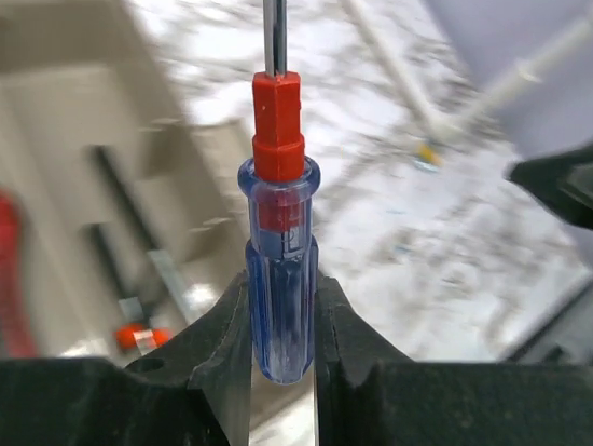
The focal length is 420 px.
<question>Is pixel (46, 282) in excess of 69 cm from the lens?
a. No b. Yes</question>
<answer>a</answer>
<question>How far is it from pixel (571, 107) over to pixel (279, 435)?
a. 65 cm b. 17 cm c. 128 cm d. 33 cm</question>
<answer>a</answer>
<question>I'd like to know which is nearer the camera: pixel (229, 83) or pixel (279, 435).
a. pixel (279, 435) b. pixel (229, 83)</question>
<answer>a</answer>
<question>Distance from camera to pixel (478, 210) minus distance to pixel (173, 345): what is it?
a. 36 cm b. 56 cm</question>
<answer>b</answer>
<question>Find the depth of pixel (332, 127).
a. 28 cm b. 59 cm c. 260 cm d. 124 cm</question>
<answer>b</answer>
